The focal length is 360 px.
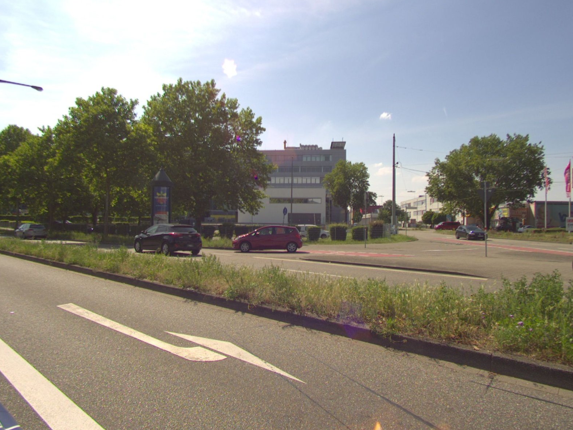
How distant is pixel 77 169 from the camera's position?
29897 mm

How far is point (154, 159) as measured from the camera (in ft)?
102

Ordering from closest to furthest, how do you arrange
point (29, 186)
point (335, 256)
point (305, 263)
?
1. point (305, 263)
2. point (335, 256)
3. point (29, 186)

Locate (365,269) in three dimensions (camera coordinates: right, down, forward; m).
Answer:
(2.75, 1.85, 12.90)

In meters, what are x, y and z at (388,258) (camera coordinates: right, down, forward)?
(4.85, 2.01, 17.64)

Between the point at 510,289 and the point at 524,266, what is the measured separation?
6.45m

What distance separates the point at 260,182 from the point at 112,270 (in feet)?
94.8

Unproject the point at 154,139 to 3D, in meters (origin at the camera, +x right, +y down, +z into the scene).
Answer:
(-11.82, -6.53, 32.09)

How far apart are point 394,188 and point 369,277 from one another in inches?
1109

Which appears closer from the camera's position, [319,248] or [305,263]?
[305,263]

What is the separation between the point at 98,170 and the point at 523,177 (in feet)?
261

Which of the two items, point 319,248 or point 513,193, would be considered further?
point 513,193

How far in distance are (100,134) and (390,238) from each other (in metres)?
25.6

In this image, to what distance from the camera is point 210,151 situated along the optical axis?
1310 inches

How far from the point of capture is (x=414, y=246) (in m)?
28.0

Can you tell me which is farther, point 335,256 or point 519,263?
point 335,256

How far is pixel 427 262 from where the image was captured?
1570 cm

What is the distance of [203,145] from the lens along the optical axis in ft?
113

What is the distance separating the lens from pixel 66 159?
96.4 ft

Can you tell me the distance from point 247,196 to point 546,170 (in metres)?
58.7

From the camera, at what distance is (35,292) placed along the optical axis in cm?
732

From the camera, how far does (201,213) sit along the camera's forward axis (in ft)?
110

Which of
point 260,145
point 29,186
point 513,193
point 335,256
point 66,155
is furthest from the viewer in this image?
point 513,193
